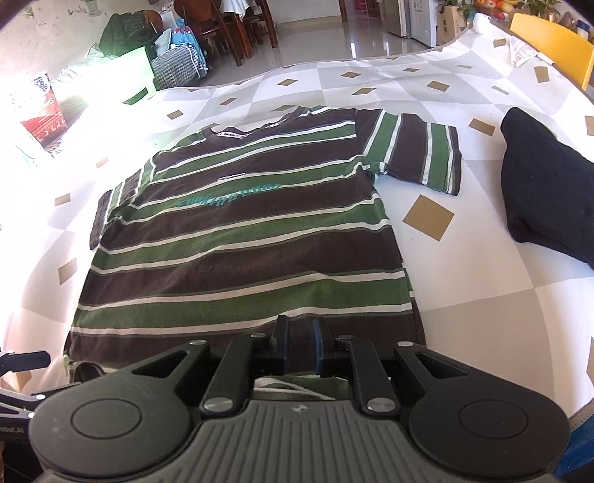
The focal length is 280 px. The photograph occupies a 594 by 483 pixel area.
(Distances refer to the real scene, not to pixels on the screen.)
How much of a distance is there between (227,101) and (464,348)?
2.428 feet

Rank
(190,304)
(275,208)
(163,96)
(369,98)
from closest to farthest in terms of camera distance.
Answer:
(190,304) → (275,208) → (369,98) → (163,96)

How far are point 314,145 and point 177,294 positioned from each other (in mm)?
238

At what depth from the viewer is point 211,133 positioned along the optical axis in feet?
1.34

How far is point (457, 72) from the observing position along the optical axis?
0.48m

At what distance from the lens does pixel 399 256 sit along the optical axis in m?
0.21

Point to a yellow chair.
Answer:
[553,41]

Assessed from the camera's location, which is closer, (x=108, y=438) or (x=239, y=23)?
(x=108, y=438)

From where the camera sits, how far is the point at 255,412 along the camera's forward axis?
51mm

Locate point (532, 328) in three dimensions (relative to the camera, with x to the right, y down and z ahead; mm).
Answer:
(184, 56, 155)

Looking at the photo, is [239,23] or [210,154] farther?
[239,23]

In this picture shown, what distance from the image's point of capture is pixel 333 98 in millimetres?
470

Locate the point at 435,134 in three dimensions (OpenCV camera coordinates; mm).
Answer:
(180, -162, 307)

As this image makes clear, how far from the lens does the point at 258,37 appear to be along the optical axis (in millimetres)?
2189

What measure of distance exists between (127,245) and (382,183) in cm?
30.6

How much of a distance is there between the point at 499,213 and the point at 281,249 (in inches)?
8.72

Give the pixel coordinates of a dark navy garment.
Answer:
(550, 186)

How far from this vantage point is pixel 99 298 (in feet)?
0.83

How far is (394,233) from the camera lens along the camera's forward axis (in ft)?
0.74
